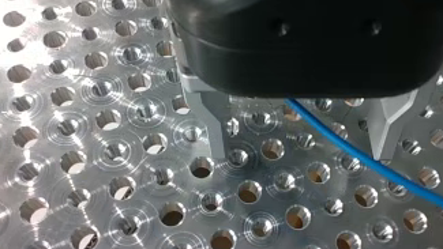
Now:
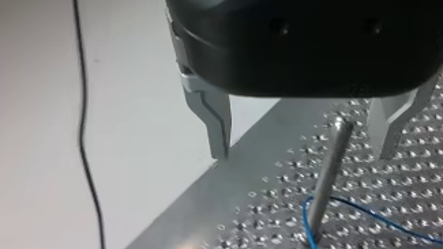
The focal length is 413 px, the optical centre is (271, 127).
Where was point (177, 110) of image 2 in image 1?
out of view
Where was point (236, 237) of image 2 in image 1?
out of view
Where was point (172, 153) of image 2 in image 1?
out of view
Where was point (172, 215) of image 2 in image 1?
out of view
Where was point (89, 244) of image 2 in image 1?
out of view
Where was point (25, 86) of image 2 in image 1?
out of view
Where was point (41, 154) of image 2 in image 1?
out of view
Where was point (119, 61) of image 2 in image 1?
out of view
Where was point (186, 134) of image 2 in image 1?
out of view
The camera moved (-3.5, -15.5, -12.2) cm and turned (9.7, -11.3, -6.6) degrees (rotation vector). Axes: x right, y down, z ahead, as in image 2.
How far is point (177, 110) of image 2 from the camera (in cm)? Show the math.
Same point in image 1: out of view, so can't triangulate
Depth ~ 43.6 cm
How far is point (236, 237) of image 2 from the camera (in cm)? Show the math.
Same point in image 1: out of view, so can't triangulate
Depth ~ 34.6 cm
